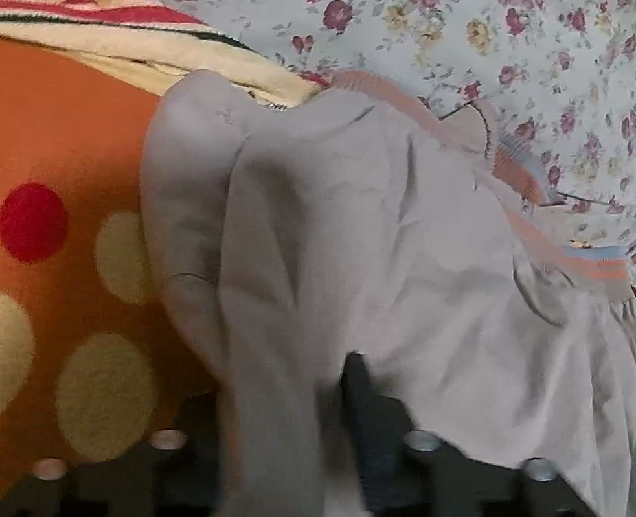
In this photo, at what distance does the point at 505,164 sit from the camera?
0.960 ft

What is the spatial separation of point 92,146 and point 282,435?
0.14 metres

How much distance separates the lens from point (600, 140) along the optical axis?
13.38 inches

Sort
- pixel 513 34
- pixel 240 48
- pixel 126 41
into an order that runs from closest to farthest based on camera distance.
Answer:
pixel 126 41 → pixel 240 48 → pixel 513 34

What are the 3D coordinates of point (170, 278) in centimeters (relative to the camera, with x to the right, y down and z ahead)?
(-4.5, 0.6, 11.5)

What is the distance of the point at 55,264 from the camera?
0.11 metres

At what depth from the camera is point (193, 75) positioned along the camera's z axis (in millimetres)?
155

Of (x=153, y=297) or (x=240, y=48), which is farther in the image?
(x=240, y=48)

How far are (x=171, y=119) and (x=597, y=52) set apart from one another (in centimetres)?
40.6

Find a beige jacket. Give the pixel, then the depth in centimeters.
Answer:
[401,250], 13.8 centimeters

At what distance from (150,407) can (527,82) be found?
344mm

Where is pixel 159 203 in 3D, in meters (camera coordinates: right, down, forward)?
(-0.053, -0.019, 0.127)

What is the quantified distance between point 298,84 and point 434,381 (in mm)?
197

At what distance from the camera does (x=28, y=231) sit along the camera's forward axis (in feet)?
0.36

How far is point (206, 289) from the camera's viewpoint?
114mm

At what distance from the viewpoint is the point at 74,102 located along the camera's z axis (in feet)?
0.49

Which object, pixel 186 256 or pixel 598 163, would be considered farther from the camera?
pixel 598 163

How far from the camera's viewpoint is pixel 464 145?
0.840 ft
